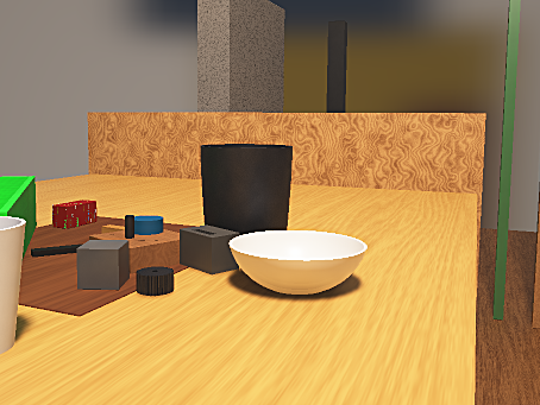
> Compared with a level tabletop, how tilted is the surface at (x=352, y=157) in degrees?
90 deg
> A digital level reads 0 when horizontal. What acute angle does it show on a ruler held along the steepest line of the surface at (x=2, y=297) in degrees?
83 deg
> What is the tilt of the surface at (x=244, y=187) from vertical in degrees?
3 deg
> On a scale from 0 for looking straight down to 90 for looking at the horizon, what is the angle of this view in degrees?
82 deg
